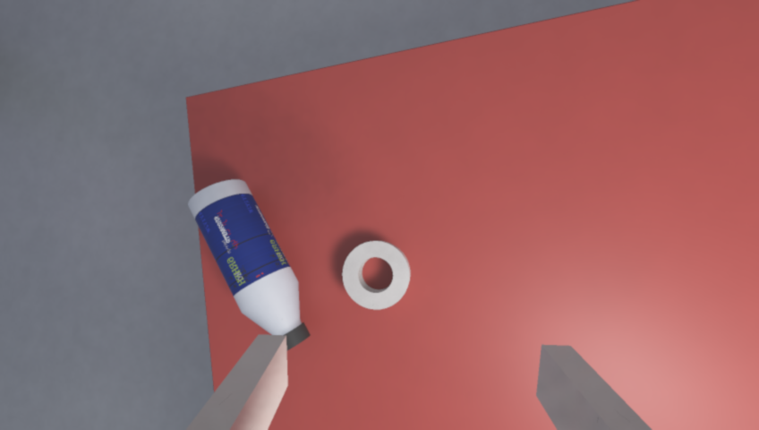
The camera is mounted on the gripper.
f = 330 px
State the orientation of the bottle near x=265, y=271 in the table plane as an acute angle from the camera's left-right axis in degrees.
60

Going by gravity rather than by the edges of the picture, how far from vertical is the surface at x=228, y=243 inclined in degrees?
86

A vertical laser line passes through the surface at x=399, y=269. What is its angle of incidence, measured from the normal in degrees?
0

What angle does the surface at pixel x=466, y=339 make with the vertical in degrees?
90

